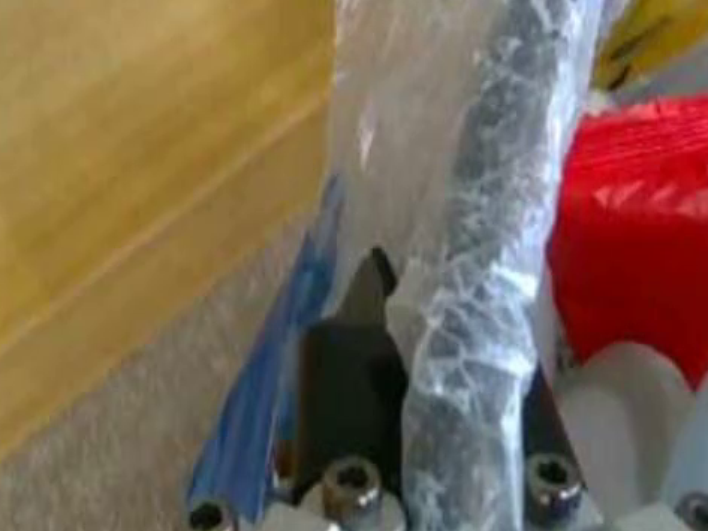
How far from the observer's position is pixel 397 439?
0.350 ft

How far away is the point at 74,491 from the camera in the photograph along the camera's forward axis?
1.184 ft

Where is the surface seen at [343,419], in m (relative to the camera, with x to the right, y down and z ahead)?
(-0.002, 0.017, 0.109)

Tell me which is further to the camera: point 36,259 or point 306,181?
point 306,181

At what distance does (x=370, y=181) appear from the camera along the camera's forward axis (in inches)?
5.54

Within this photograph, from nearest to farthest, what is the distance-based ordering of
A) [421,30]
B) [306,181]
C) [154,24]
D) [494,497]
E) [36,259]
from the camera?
[494,497] < [421,30] < [36,259] < [154,24] < [306,181]

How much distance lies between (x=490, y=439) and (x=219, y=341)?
31.0 centimetres

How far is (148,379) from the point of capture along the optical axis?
384 millimetres

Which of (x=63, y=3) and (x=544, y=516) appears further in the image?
(x=63, y=3)

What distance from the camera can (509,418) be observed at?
0.103 metres

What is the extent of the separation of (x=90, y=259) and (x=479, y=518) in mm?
248

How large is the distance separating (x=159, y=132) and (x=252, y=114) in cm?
4.3

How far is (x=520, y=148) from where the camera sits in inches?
4.42

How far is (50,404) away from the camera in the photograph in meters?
0.356

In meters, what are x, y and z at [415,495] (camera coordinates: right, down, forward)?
(0.008, 0.024, 0.100)

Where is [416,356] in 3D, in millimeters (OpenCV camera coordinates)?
(9, 10, 107)

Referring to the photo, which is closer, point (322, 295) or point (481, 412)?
point (481, 412)

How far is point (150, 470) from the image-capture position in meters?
0.370

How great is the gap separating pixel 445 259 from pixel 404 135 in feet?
0.095

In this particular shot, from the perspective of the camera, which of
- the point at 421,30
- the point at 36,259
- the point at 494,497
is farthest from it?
the point at 36,259

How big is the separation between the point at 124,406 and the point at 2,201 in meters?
0.108

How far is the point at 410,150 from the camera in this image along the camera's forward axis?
131 millimetres

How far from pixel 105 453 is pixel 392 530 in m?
0.307
